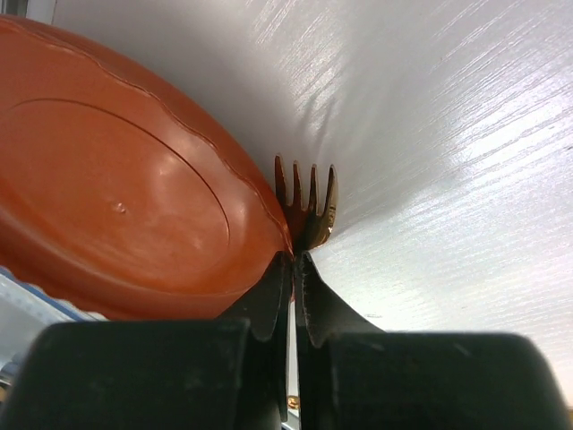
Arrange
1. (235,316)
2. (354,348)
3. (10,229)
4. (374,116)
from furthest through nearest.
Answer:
(10,229)
(374,116)
(235,316)
(354,348)

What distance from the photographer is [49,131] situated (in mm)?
133

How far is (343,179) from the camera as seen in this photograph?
0.122m

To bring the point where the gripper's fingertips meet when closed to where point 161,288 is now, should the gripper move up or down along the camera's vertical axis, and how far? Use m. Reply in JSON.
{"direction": "down", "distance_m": 0.020}

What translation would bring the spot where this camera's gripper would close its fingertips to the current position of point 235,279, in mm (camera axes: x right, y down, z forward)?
(-27, 11, 17)

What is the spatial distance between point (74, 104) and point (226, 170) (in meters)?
0.058

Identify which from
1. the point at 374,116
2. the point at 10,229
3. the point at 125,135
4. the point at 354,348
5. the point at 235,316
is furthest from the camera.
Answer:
the point at 10,229

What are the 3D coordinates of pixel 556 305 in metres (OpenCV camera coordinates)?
(0.097, 0.033, 0.127)

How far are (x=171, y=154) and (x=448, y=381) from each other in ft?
0.382

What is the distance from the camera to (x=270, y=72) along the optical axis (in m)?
0.106

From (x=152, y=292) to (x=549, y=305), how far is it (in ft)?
0.591

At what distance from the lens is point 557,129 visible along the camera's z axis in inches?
3.54

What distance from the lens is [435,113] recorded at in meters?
0.098

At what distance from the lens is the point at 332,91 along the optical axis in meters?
0.103

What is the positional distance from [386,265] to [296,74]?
8.2 centimetres

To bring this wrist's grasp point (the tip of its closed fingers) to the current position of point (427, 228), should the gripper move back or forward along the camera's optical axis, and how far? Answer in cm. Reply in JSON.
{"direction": "back", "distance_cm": 2.5}

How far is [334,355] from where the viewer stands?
3.2cm

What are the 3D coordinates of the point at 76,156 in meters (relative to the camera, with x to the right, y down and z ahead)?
(-0.087, -0.024, 0.140)

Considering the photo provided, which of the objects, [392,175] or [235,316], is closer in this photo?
[235,316]

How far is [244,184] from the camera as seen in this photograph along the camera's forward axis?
120mm

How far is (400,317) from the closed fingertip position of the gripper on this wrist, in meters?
0.058

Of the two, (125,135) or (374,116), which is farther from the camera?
(125,135)

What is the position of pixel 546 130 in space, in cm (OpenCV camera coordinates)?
(6.7, -2.2, 9.1)

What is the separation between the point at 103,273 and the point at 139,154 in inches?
3.48

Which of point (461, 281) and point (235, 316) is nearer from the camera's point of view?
point (235, 316)

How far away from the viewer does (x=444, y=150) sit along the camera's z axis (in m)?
0.104

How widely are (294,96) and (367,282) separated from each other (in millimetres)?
86
